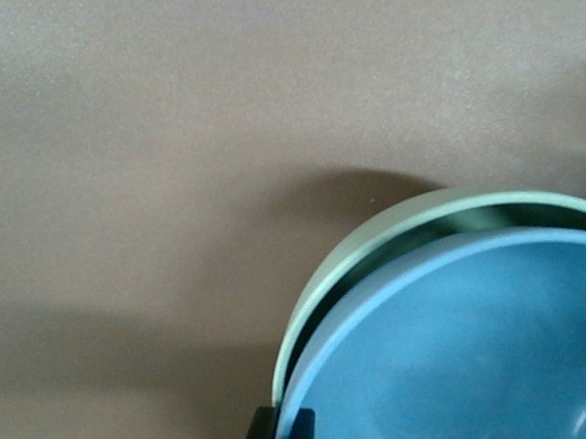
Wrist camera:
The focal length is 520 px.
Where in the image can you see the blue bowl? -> column 525, row 388
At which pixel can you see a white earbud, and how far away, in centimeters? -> Not visible
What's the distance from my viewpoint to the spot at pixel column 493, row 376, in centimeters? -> 17.6 centimeters
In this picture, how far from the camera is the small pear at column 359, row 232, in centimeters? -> Not in this picture
